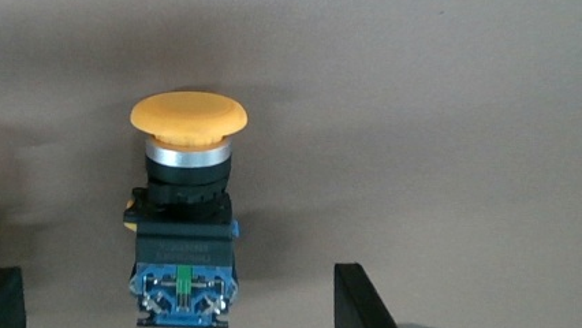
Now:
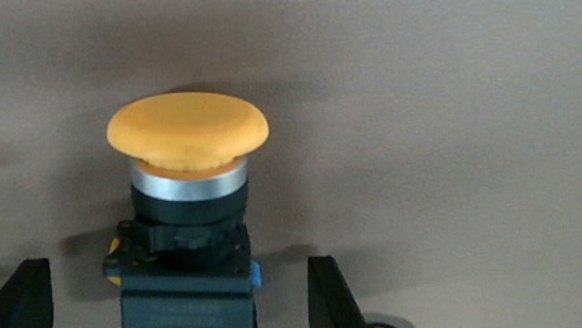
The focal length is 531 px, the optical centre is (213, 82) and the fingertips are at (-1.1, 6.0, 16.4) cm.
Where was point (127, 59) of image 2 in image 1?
[144, 65]
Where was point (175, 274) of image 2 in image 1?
[176, 222]
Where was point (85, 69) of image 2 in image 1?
[111, 71]
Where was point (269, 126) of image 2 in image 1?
[249, 116]
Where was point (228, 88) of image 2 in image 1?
[220, 88]
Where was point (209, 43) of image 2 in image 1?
[206, 54]
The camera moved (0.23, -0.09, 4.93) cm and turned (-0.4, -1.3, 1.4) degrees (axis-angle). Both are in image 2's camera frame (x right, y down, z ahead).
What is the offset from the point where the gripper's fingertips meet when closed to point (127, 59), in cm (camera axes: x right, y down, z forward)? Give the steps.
Match in image 1: (144, 65)
Lens distortion: small
Corrected for the turn = (144, 65) rotated by (0.4, 1.3, -1.4) degrees = (156, 63)
Shift in x = 156 − 127 = 29 px
Pixels from centre = 156 − 213 = -57 px
Depth = (focal length × move right − pixels from centre × move ahead) ÷ shift = (531 × 0.23 − (-57) × 4.93) ÷ 29 = (122.13 − (-281.01)) ÷ 29 = 403.14 ÷ 29 = 13.9 cm
Right of the camera = (x − centre x) × depth ÷ focal length = (127 − 213) × 13.9 ÷ 531 = -2.3 cm
Down from the camera = (y − centre y) × depth ÷ focal length = (59 − 82) × 13.9 ÷ 531 = -0.6 cm
From the fingertips = (right, down, depth) − fingertips = (-2.3, -0.6, 13.9) − (-1.1, 6.0, 16.4) = (-1.2, -6.6, -2.5) cm
Is that point where the fingertips would close? no
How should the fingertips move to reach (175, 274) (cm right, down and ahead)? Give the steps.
Match in image 1: (176, 222)
Lens distortion: small
Corrected for the turn = (176, 222) rotated by (0.4, 1.3, -1.4) degrees = (192, 219)
Shift in y = 219 − 274 = -55 px
Pixels from centre = 219 − 82 = 137 px
Depth = (focal length × move down − pixels from centre × move ahead) ÷ shift = (531 × (-0.09) − 137 × 4.93) ÷ (-55) = (-47.79 − 675.41) ÷ (-55) = -723.2 ÷ (-55) = 13.1 cm
Right of the camera = (x − centre x) × depth ÷ focal length = (175 − 213) × 13.1 ÷ 531 = -0.9 cm
Down from the camera = (y − centre y) × depth ÷ focal length = (274 − 82) × 13.1 ÷ 531 = 4.7 cm
From the fingertips = (right, down, depth) − fingertips = (-0.9, 4.7, 13.1) − (-1.1, 6.0, 16.4) = (0.2, -1.3, -3.3) cm
Is that point where the fingertips would close? maybe
